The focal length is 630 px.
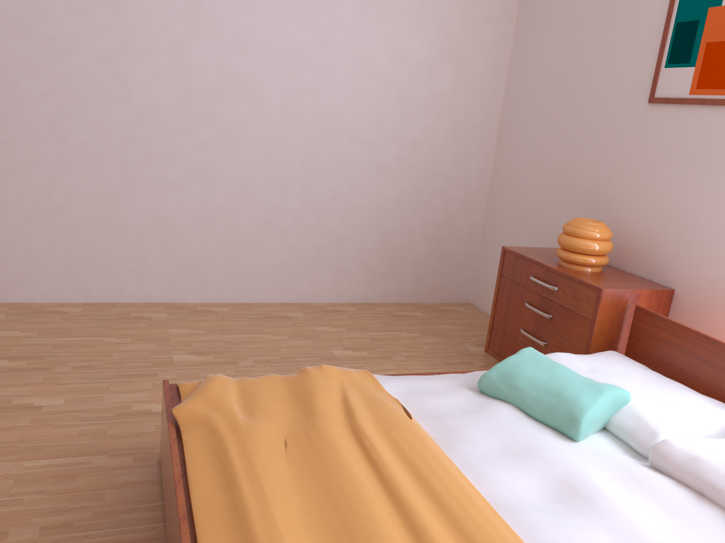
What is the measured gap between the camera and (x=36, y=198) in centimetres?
341

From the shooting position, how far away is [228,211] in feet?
12.4

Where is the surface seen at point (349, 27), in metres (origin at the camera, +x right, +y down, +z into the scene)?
(-0.08, -1.45, 3.73)

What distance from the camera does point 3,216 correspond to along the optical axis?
3.38m

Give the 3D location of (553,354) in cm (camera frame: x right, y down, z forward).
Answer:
(76, 33, 249)

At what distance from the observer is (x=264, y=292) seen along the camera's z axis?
13.1 ft

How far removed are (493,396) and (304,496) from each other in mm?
916

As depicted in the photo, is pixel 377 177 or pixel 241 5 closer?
pixel 241 5

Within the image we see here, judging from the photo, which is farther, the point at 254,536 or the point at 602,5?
the point at 602,5

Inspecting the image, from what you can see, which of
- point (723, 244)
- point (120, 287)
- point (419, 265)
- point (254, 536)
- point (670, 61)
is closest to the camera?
point (254, 536)

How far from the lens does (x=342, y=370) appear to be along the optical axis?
7.43 ft

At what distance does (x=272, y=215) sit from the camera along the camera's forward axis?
388 centimetres

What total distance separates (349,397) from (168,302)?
2107mm

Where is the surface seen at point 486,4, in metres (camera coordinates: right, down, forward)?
(0.78, -1.70, 3.98)

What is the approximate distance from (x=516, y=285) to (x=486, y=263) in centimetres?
104

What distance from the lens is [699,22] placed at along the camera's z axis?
109 inches

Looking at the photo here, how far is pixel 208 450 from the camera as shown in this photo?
170 centimetres

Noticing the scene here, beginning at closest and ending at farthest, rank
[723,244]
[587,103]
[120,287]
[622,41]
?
[723,244], [622,41], [587,103], [120,287]

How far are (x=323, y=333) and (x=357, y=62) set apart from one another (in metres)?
1.65

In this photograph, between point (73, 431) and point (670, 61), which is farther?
point (670, 61)

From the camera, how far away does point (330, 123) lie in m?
3.85

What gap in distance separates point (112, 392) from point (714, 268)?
2.60 meters

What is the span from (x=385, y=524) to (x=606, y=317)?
1726 millimetres
